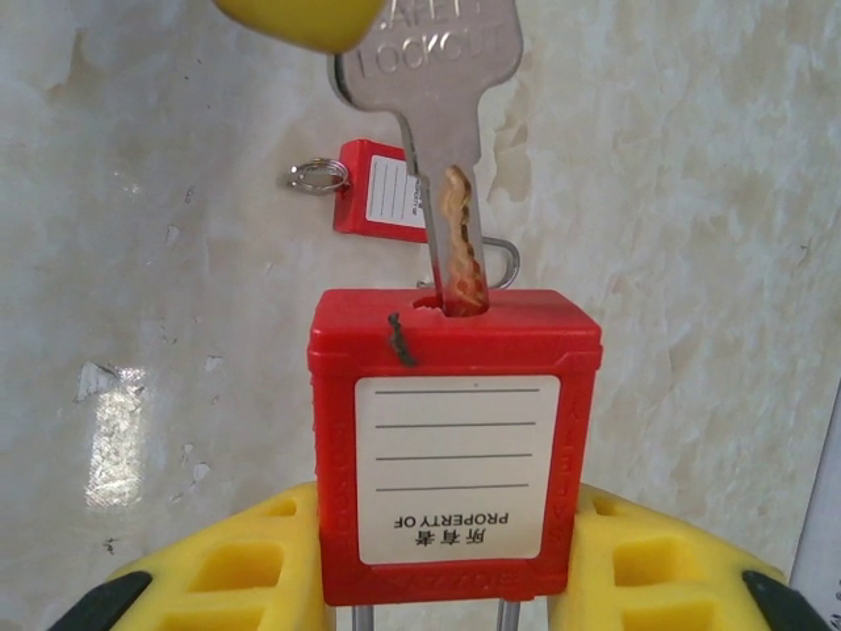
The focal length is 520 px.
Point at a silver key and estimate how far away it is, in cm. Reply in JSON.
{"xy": [434, 66], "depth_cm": 6.1}
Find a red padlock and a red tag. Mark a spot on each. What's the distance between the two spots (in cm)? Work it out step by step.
Red padlock: pixel (454, 447), depth ~ 6.9 cm
Red tag: pixel (375, 191), depth ~ 21.6 cm
Gap across the image ~ 7.5 cm
Depth gap = 21.6 - 6.9 = 14.7 cm
Straight-line distance = sqrt(gap across the image**2 + depth gap**2) = sqrt(7.5**2 + 14.7**2) = 16.5 cm
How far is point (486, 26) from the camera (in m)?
0.06
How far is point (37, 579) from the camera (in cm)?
19.8
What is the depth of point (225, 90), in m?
0.20
